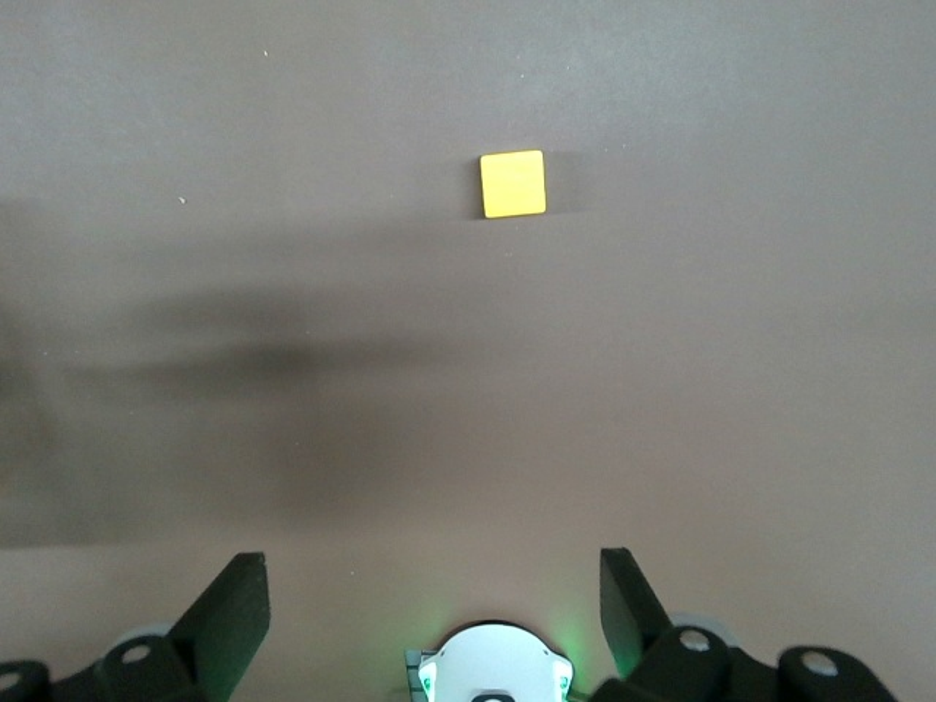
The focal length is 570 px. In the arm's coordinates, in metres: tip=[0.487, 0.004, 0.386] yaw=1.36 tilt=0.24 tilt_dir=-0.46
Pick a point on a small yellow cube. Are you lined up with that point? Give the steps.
Small yellow cube: pixel (512, 176)
Going straight down, the gripper lands at: (479, 275)
Offset right in the image ≈ 0.029 m
Offset up in the image ≈ 0.091 m
Image right, in the arm's axes = (cos(yaw), sin(yaw)) = (cos(1.36), sin(1.36)) = (0.209, 0.978)
Image up, in the arm's axes = (-sin(yaw), cos(yaw)) = (-0.978, 0.209)
Move = offset right × image right + offset up × image up = 0.029 × (0.209, 0.978) + 0.091 × (-0.978, 0.209) = (-0.083, 0.047) m
Target = tip + move = (0.487, 0.004) + (-0.083, 0.047) = (0.404, 0.051) m
Length of the move = √((-0.083)² + 0.047²) = 0.095 m
Lined up (within 0.02 m)? 0.095 ≥ 0.02, so no
